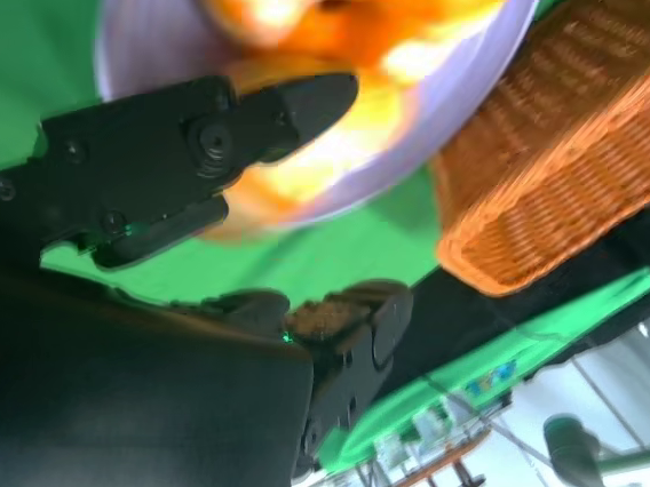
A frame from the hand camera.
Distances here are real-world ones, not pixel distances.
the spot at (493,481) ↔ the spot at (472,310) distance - 139.8 cm.
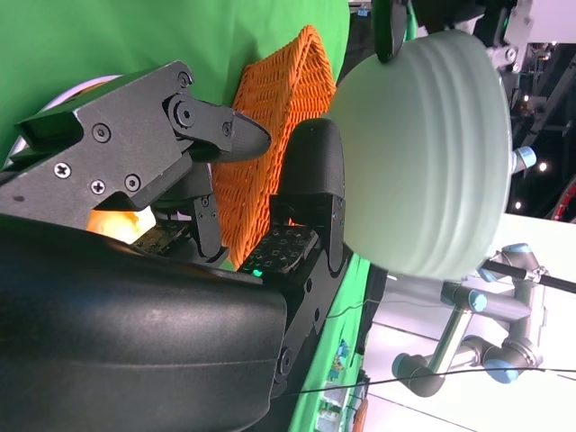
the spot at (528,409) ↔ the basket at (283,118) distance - 211.6 cm.
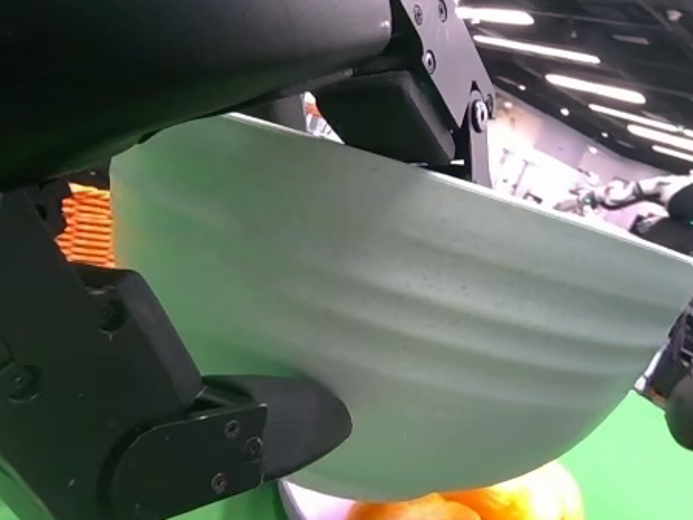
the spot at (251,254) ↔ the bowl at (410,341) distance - 4.6 cm.
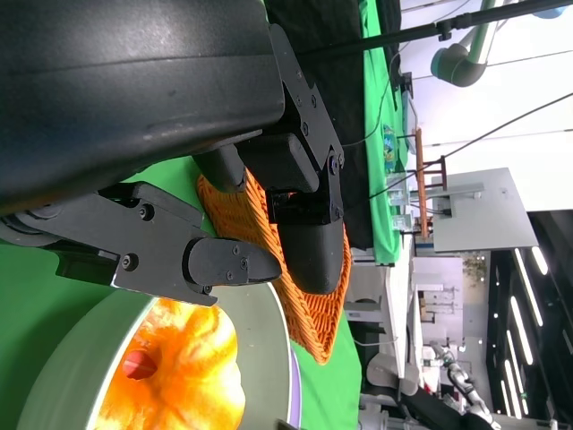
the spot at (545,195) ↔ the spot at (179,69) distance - 274.3 cm.
